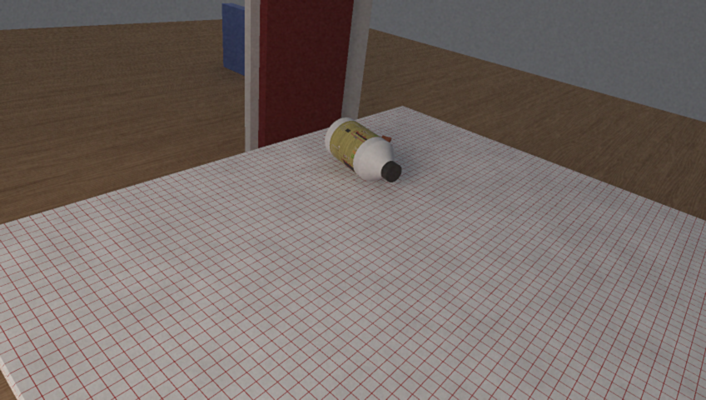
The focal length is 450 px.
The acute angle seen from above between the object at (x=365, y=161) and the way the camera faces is 38°.
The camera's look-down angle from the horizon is 30°.
